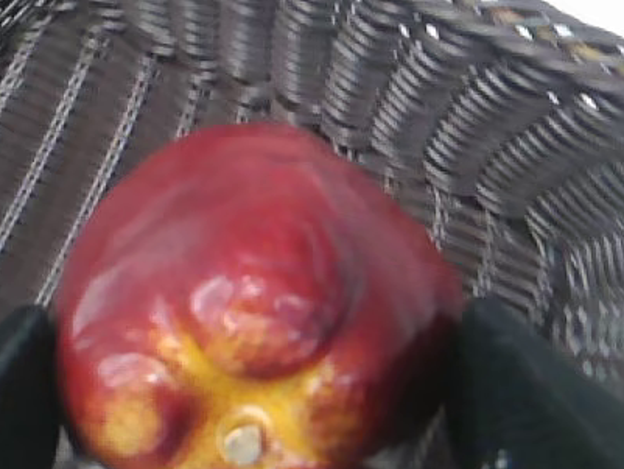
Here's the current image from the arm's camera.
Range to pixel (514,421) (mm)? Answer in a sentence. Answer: In camera coordinates, pixel (514,421) has a depth of 102 millimeters.
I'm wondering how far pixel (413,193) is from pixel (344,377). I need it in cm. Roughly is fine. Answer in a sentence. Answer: The Euclidean distance from pixel (344,377) to pixel (413,193) measures 15 centimeters.
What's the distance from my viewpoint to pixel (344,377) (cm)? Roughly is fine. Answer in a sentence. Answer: Pixel (344,377) is at a depth of 9 centimeters.
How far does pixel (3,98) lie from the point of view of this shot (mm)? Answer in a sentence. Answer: Pixel (3,98) has a depth from the camera of 241 millimeters.
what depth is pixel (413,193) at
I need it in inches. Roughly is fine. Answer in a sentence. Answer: In camera coordinates, pixel (413,193) has a depth of 10 inches.
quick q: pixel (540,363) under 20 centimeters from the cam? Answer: yes
